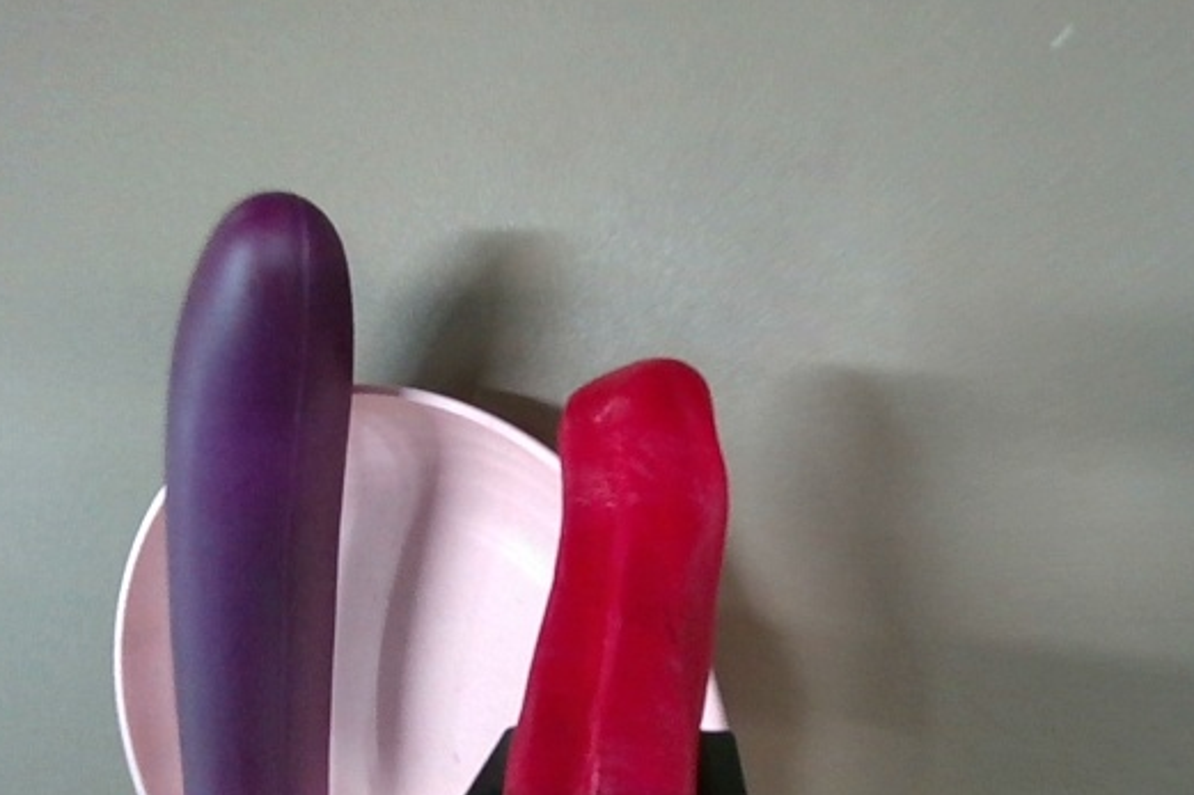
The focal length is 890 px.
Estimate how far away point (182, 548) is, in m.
0.206
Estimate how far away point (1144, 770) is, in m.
0.207
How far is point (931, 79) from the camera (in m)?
0.201
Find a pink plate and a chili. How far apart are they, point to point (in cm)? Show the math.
Pink plate: pixel (425, 587), depth: about 25.2 cm
Chili: pixel (622, 654), depth: about 12.6 cm
Difference in the image plane: about 6.3 cm
Depth difference = 25.2 - 12.6 = 12.6 cm
Total distance = sqrt(difference in the image plane^2 + depth difference^2) = sqrt(6.3^2 + 12.6^2) = 14.1 cm
